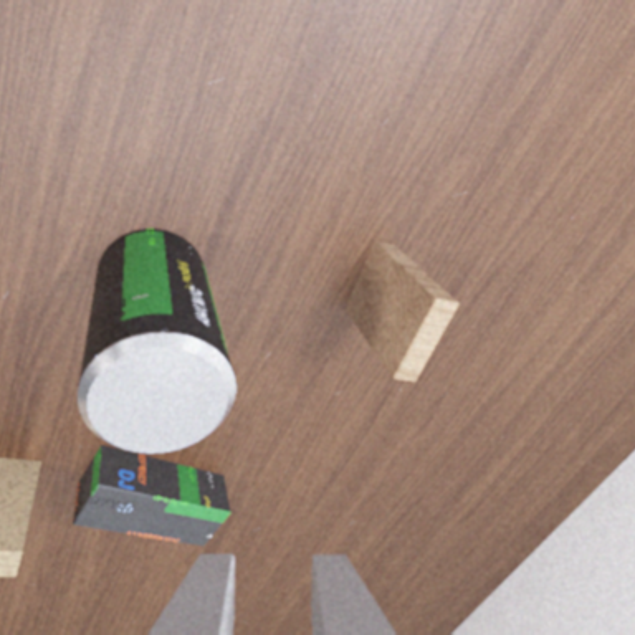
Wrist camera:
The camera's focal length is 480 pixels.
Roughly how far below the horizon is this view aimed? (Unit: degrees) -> ~53 deg
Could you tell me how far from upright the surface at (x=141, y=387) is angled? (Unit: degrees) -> ~90 deg
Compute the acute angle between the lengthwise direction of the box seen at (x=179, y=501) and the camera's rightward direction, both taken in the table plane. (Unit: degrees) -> ~37 deg
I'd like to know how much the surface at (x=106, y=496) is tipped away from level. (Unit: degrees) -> ~1 deg
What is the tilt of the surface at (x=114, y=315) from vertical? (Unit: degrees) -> ~0 deg
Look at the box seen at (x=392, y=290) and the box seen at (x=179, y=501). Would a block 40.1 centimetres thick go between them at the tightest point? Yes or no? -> no
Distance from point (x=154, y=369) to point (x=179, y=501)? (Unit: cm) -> ~20.8 centimetres
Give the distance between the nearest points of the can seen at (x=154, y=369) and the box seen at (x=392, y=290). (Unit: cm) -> ~10.6 centimetres
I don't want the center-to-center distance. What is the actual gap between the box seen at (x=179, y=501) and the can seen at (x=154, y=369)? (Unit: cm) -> ~11.5 centimetres
